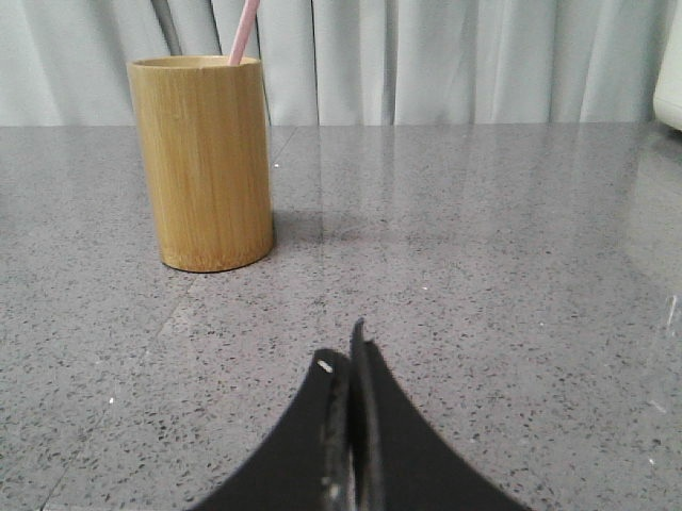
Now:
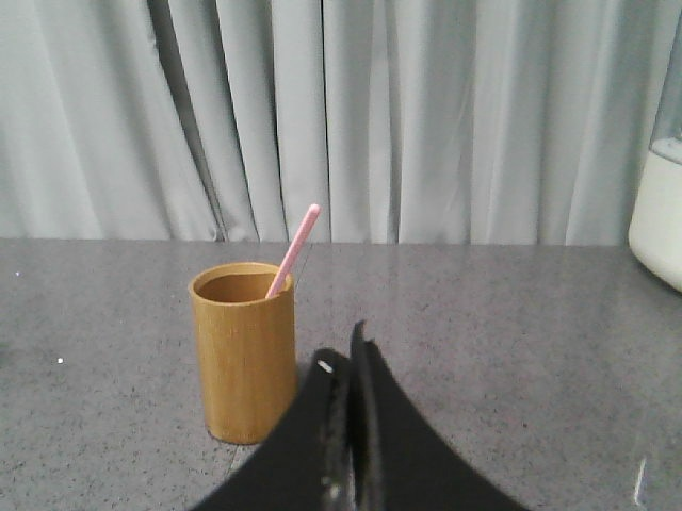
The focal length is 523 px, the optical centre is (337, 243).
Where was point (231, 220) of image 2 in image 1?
hidden
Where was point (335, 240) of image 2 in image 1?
[323, 122]
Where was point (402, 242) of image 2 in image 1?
[398, 123]
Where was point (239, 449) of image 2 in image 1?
[200, 277]
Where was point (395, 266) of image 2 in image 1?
[391, 141]
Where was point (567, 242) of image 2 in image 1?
[582, 118]
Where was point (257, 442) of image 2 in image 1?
[222, 269]
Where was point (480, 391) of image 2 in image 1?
[490, 228]
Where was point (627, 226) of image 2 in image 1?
[651, 94]
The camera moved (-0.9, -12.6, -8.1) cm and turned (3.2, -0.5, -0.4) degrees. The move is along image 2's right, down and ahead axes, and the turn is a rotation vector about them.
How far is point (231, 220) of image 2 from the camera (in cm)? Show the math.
In image 1: hidden, so can't triangulate
Estimated depth ≈ 85.6 cm
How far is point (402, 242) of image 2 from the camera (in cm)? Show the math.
In image 1: (398, 123)
Lens distortion: small
Without the rotation = (398, 123) rotated by (-3.2, 0.5, 0.4) degrees = (403, 154)
Parallax in y = 154 - 242 = -88 px
Pixels from centre = 154 - 243 = -89 px
Depth = (focal length × move down - pixels from centre × move ahead) / parallax = (523 × (-12.6) - (-89) × (-8.1)) / (-88) = (-6589.8 - 720.9) / (-88) = -7310.7 / (-88) = 83.1 cm
